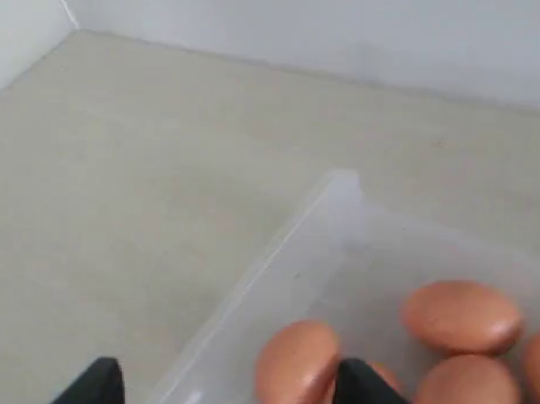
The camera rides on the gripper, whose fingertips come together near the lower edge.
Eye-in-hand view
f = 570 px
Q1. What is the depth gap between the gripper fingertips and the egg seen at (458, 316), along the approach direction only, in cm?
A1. Approx. 15.9 centimetres.

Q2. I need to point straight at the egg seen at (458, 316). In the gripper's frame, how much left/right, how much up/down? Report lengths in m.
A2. Aligning the claw with the egg seen at (458, 316) in the tool frame takes 0.117 metres right and 0.064 metres down.

